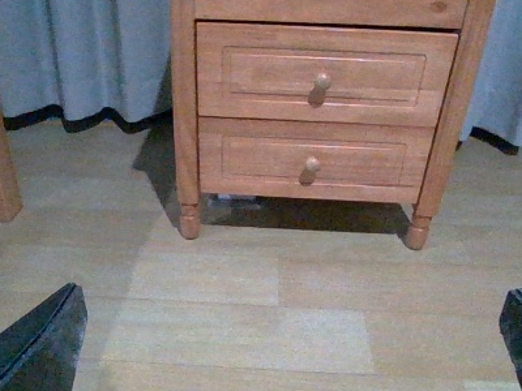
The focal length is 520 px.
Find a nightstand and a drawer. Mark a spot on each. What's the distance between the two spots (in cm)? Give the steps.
Nightstand: at (328, 46), depth ≈ 72.4 cm
Drawer: at (259, 72), depth ≈ 74.6 cm
Offset in the image plane ≈ 10.1 cm
Depth offset = 74.6 − 72.4 = 2.2 cm
Straight-line distance = √(offset in the image plane² + depth offset²) = √(10.1² + 2.2²) = 10.3 cm
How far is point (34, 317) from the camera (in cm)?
8.7
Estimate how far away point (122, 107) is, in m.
1.181
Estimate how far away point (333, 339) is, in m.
0.746
